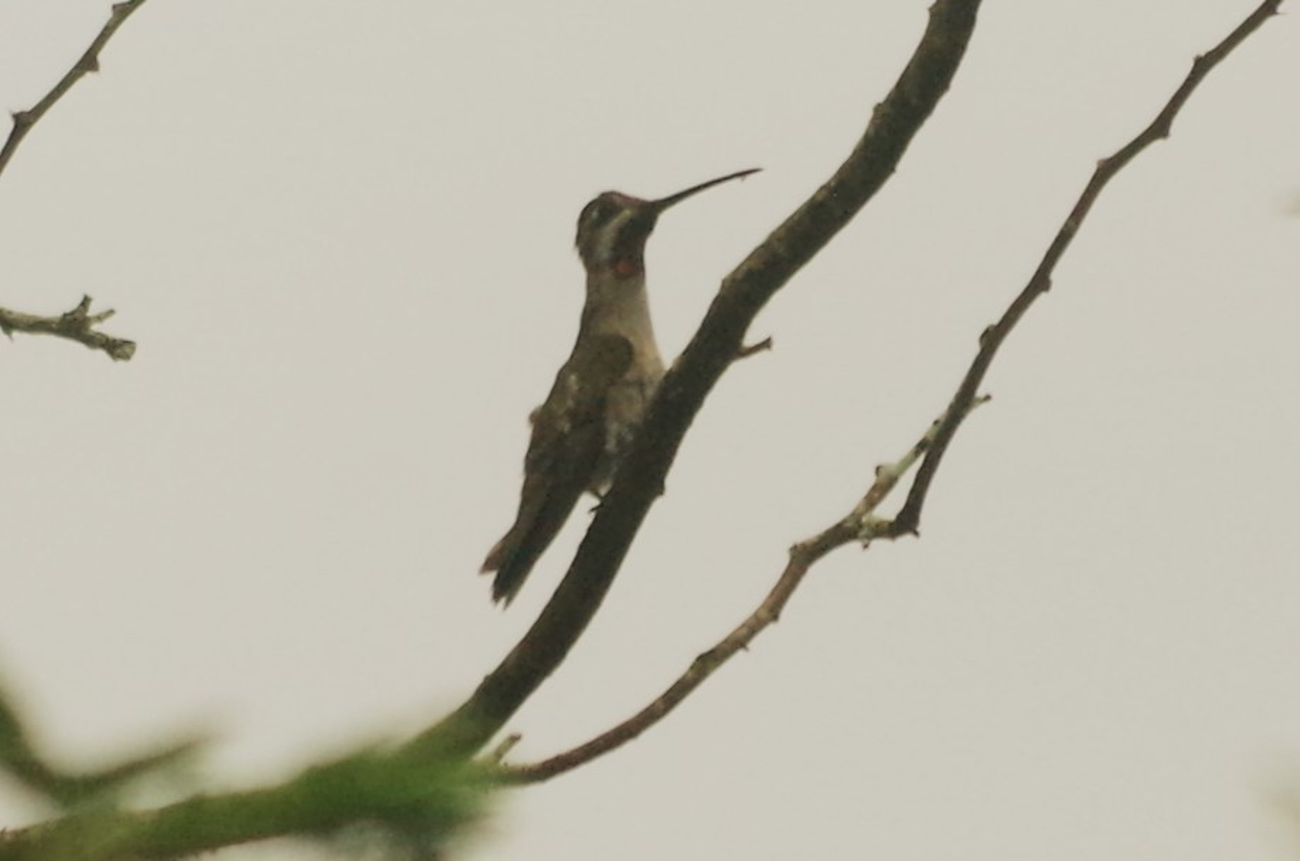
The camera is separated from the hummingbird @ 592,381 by 0.507m.
